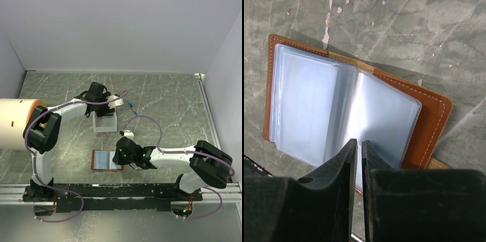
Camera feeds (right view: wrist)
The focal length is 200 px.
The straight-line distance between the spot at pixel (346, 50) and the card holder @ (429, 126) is 85 mm.
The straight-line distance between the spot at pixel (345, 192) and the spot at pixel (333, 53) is 113 mm.
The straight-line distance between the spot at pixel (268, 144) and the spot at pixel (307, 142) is 90 mm.
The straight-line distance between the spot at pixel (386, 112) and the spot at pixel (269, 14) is 145 mm.
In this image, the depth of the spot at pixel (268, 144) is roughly 233 mm.
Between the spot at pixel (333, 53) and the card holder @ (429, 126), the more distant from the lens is the spot at pixel (333, 53).
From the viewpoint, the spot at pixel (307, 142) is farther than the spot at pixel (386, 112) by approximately 33 mm.
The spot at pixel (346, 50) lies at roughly 153 mm from the camera.
